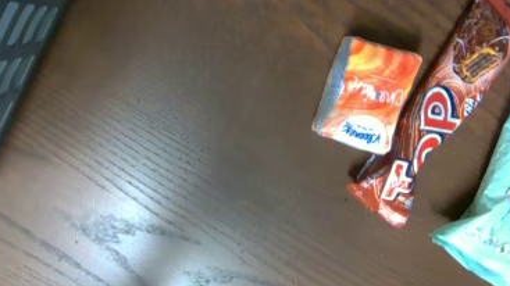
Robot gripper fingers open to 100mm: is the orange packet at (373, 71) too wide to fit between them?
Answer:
Nope
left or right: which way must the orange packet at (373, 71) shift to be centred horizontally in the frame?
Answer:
Left
